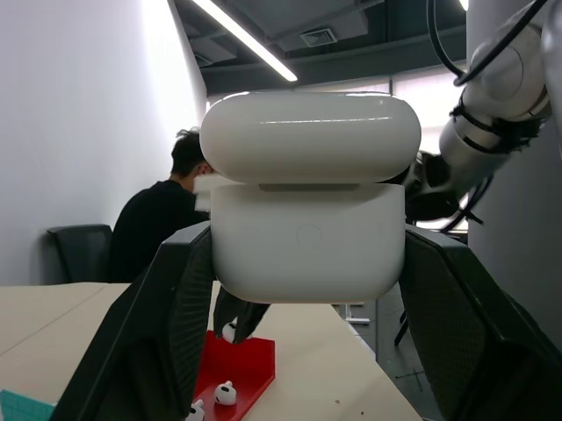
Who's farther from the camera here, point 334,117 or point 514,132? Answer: Probably point 514,132.
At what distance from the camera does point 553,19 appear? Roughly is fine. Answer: Around 0.23 m.
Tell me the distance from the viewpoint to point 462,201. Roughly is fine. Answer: The camera is 0.38 m from point 462,201.
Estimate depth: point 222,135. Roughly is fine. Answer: I'd estimate 0.08 m.
